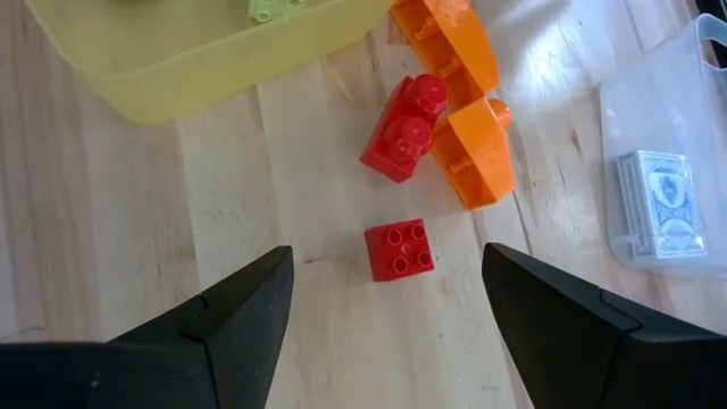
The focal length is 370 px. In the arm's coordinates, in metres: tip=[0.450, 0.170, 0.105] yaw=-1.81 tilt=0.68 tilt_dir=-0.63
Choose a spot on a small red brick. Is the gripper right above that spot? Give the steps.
Small red brick: pixel (397, 249)
Going straight down, the gripper lands at: (323, 281)
Error right in the picture ≈ 0.039 m
Error up in the picture ≈ 0.018 m
Picture right, in the arm's axes = (cos(yaw), sin(yaw)) = (cos(-1.81), sin(-1.81)) = (-0.237, -0.972)
Picture up, in the arm's axes = (-sin(yaw), cos(yaw)) = (0.972, -0.237)
Move = error right * picture right + error up * picture up = 0.039 * (-0.237, -0.972) + 0.018 * (0.972, -0.237) = (0.008, -0.042) m
Goal = tip + move = (0.450, 0.170) + (0.008, -0.042) = (0.458, 0.128) m
Distance to move = sqrt(0.008^2 + (-0.042)^2) = 0.043 m
Lined up (within 0.02 m)? 0.043 >= 0.02, so no
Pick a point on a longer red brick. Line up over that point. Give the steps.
Longer red brick: pixel (402, 143)
Going straight down, the gripper lands at: (323, 281)
Error right in the picture ≈ 0.037 m
Error up in the picture ≈ 0.076 m
Picture right, in the arm's axes = (cos(yaw), sin(yaw)) = (cos(-1.81), sin(-1.81)) = (-0.237, -0.972)
Picture up, in the arm's axes = (-sin(yaw), cos(yaw)) = (0.972, -0.237)
Move = error right * picture right + error up * picture up = 0.037 * (-0.237, -0.972) + 0.076 * (0.972, -0.237) = (0.065, -0.054) m
Goal = tip + move = (0.450, 0.170) + (0.065, -0.054) = (0.515, 0.116) m
Distance to move = sqrt(0.065^2 + (-0.054)^2) = 0.085 m
Lined up to begin with (within 0.02 m)? 0.085 >= 0.02, so no
